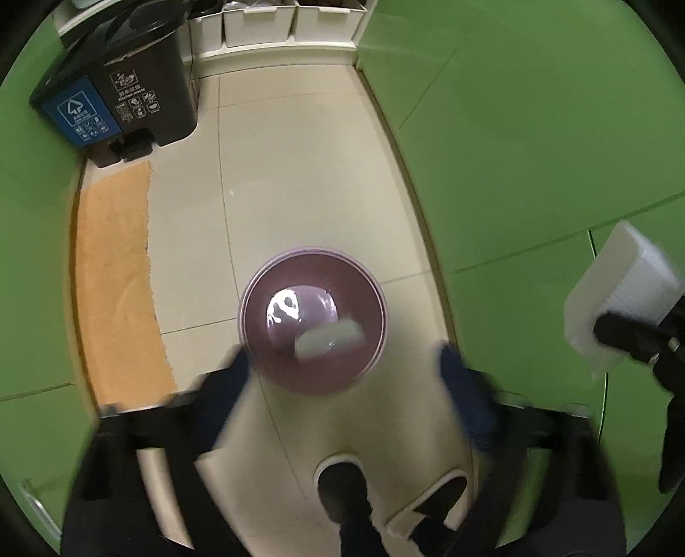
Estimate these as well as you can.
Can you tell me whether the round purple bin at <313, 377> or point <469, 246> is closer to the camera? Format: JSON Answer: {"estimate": "round purple bin at <313, 377>"}
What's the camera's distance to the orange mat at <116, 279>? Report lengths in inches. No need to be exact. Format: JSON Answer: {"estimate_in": 18}
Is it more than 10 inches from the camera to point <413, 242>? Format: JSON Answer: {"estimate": true}
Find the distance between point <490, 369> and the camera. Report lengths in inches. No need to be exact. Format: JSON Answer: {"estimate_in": 19}
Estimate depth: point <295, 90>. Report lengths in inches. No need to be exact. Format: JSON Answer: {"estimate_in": 26}
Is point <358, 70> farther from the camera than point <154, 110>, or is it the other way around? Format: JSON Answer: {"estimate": "point <358, 70>"}
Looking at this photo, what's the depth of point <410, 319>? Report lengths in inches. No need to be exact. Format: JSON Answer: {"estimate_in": 24}
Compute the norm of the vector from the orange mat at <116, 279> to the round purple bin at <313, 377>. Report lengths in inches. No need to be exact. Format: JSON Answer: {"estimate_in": 20}
